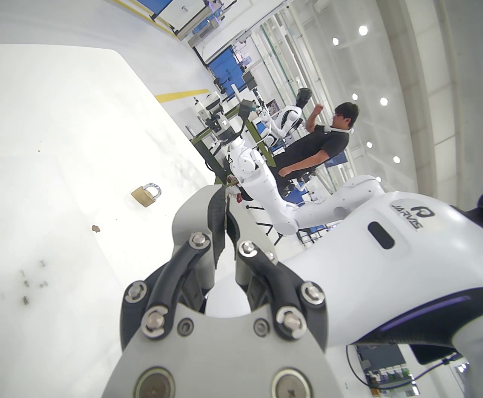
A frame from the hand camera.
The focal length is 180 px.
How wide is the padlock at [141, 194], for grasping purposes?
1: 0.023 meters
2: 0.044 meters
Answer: 2
